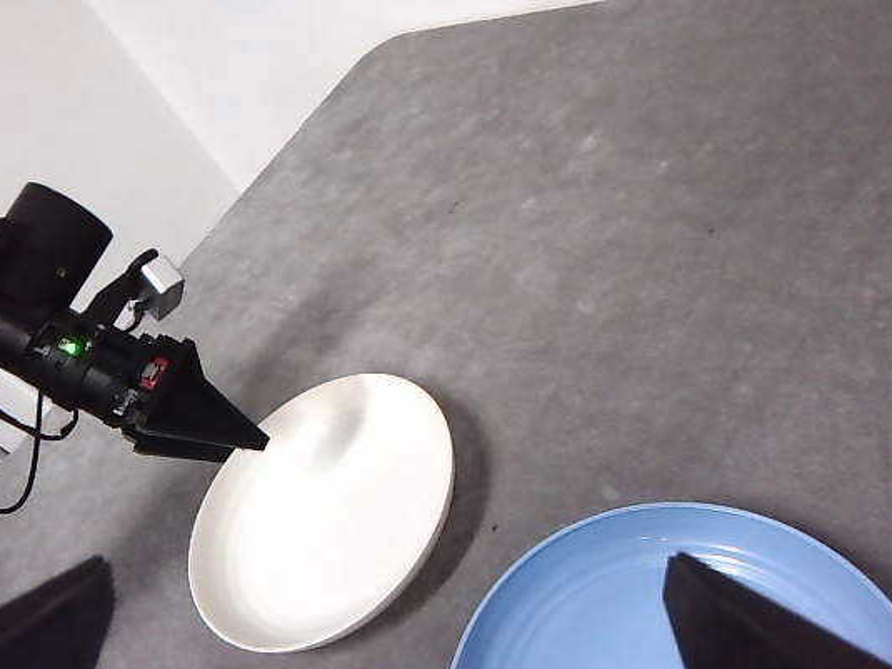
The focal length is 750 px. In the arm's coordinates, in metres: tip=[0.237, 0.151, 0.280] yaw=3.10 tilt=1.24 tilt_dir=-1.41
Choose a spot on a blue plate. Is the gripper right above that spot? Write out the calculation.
Blue plate: at (659, 666)
Where the gripper would land: below the picture
Error right in the picture ≈ -0.004 m
Error up in the picture ≈ 0.095 m
Picture right, in the arm's axes = (cos(yaw), sin(yaw)) = (cos(3.10), sin(3.10)) = (-0.999, 0.042)
Picture up, in the arm's axes = (-sin(yaw), cos(yaw)) = (-0.042, -0.999)
Move = error right × picture right + error up × picture up = -0.004 × (-0.999, 0.042) + 0.095 × (-0.042, -0.999) = (0.000, -0.095) m
Target = tip + move = (0.237, 0.151) + (0.000, -0.095) = (0.237, 0.056) m
Length of the move = √(0.000² + (-0.095)²) = 0.095 m
Lined up (within 0.02 m)? 0.095 ≥ 0.02, so no
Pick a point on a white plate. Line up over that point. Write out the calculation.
White plate: at (324, 511)
Where the gripper would land: below the picture
Error right in the picture ≈ -0.183 m
Error up in the picture ≈ 0.240 m
Picture right, in the arm's axes = (cos(yaw), sin(yaw)) = (cos(3.10), sin(3.10)) = (-0.999, 0.042)
Picture up, in the arm's axes = (-sin(yaw), cos(yaw)) = (-0.042, -0.999)
Move = error right × picture right + error up × picture up = -0.183 × (-0.999, 0.042) + 0.240 × (-0.042, -0.999) = (0.173, -0.247) m
Target = tip + move = (0.237, 0.151) + (0.173, -0.247) = (0.410, -0.096) m
Length of the move = √(0.173² + (-0.247)²) = 0.302 m
Lined up already (within 0.02 m)? 0.302 ≥ 0.02, so no
